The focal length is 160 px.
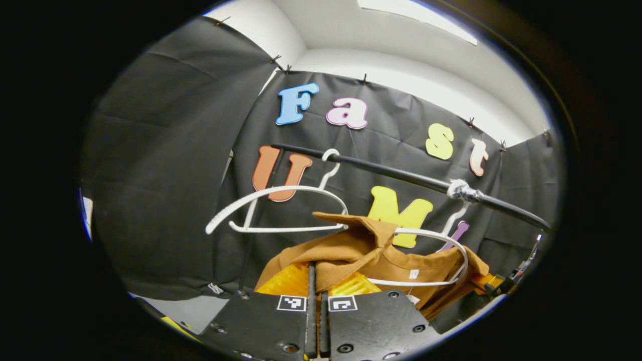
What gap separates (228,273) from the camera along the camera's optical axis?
73.7 cm

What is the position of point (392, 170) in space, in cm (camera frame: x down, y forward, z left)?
(-1.8, 20.7, -10.0)

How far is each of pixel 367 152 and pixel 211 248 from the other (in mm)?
1019

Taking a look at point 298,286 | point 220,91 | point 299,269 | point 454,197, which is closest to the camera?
point 298,286

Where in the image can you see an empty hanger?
(280,205)

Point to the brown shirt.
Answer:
[346,250]

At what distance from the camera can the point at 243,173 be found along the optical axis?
76.3 centimetres

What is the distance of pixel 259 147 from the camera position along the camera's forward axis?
2.556ft

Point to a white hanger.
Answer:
(441, 260)

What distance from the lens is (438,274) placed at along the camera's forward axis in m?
0.150

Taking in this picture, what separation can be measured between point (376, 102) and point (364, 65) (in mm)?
487

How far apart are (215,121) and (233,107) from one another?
0.142 metres

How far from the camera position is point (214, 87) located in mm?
553

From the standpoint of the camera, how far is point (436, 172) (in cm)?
61.2

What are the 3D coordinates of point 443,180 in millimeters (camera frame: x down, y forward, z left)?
(-9, 599, -582)

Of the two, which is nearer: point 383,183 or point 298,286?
point 298,286

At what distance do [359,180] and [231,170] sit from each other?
669mm

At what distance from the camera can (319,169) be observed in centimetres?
71.2

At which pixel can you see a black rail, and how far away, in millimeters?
(401, 176), 199 millimeters

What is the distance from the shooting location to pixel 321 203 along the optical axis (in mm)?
688

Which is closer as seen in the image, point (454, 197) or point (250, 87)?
point (454, 197)
